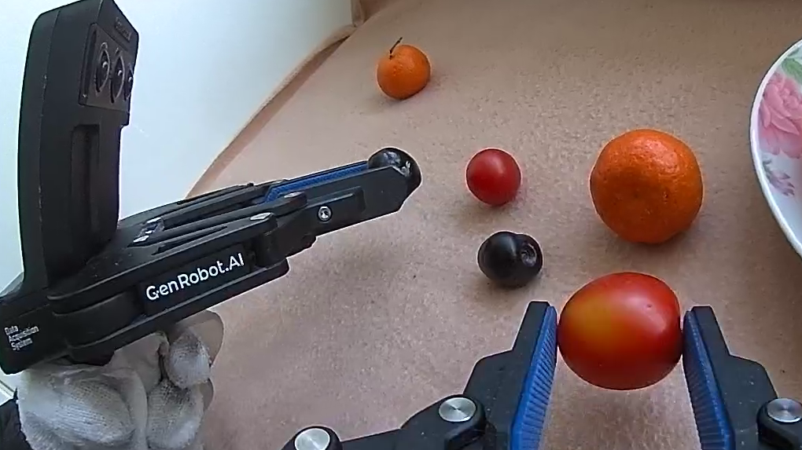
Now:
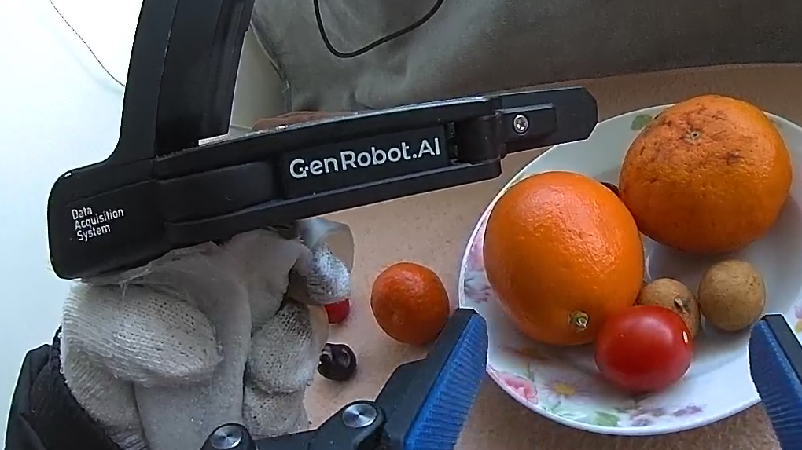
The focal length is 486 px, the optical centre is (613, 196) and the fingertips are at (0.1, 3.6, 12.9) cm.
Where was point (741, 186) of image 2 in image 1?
out of view
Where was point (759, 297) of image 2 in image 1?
out of view
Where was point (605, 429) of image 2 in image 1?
out of view
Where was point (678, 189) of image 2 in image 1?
out of view
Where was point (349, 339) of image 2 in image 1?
[533, 229]
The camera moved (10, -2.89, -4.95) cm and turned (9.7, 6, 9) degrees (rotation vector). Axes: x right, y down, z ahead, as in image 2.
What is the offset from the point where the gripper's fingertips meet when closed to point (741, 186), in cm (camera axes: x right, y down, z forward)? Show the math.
Match in image 1: out of view, so can't triangulate
Estimated depth ≈ 18.0 cm
Right of the camera ≈ 4.9 cm
Down from the camera ≈ -0.4 cm
Offset = (right, down, depth) − fingertips = (4.9, -0.4, 18.0) − (0.1, 3.6, 12.9) = (4.8, -4.0, 5.1) cm
Would closing now pinch that exact spot? no
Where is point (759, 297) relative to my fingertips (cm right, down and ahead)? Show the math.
Match in image 1: out of view, so can't triangulate
Estimated depth ≈ 17.6 cm
Right of the camera ≈ 5.6 cm
Down from the camera ≈ 3.8 cm
Offset = (right, down, depth) − fingertips = (5.6, 3.8, 17.6) − (0.1, 3.6, 12.9) = (5.5, 0.2, 4.7) cm
Would closing now pinch that exact spot? no
